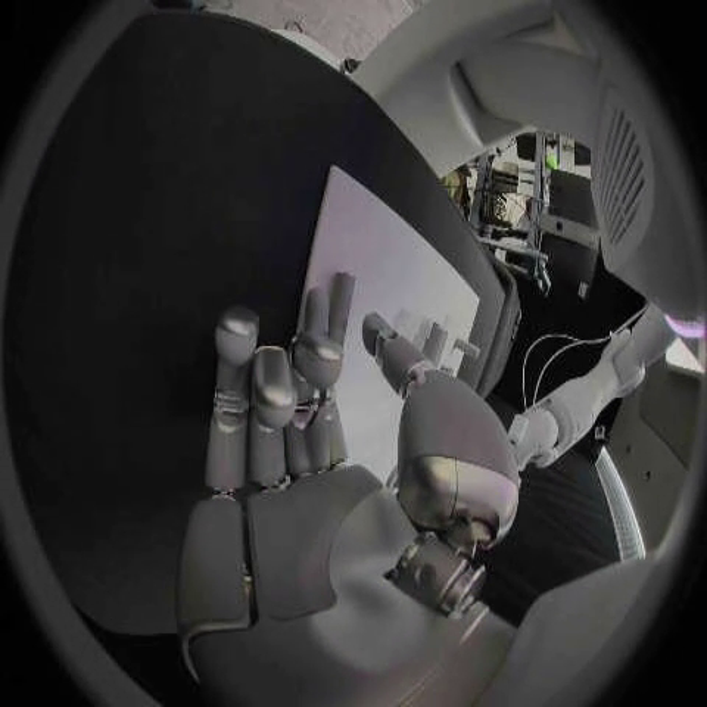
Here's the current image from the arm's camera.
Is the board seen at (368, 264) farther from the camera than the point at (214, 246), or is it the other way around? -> The board seen at (368, 264) is more distant.
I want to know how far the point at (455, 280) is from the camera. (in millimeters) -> That's 273 mm.
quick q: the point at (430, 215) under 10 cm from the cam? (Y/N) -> N
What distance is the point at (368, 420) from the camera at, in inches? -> Around 9.0 in.
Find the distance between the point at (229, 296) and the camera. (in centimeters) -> Approximately 10.6 cm.
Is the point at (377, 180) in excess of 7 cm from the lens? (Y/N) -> Y
